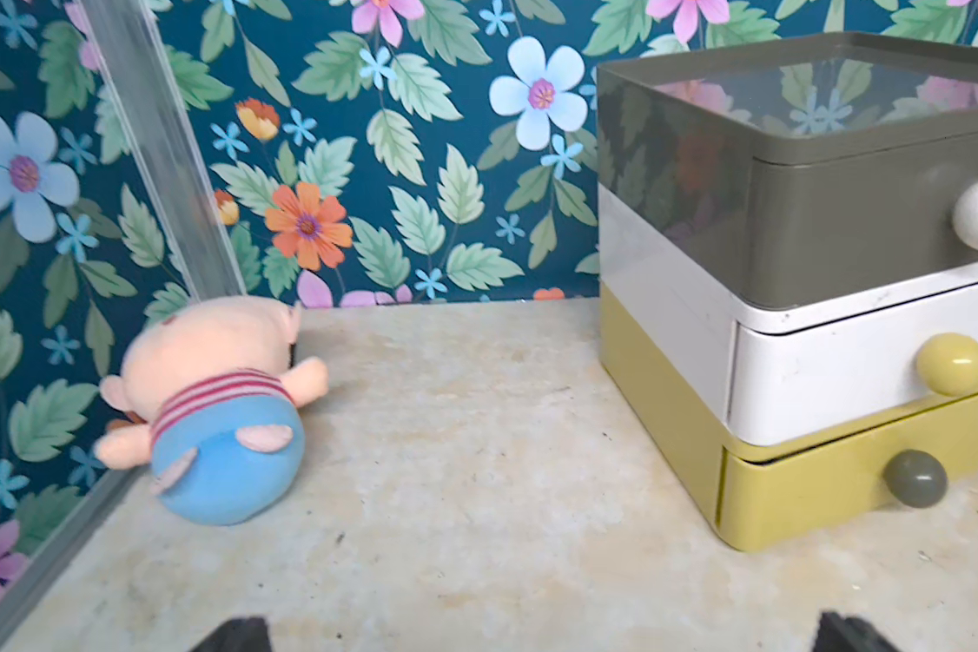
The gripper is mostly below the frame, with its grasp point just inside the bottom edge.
[INFO] lateral move to align with the striped shirt located at (x=241, y=384): Left: 19.1 cm
[INFO] fingers closest to the bottom drawer located at (x=802, y=492) or the white drawer located at (x=819, y=376): The white drawer
[INFO] the grey top drawer located at (x=796, y=155) horizontal side vs hand: Right
[INFO] axial distance tip to the grey top drawer located at (x=796, y=155): 16.5 cm
[INFO] approach-axis distance from the fingertips to the striped shirt located at (x=241, y=384): 24.2 cm
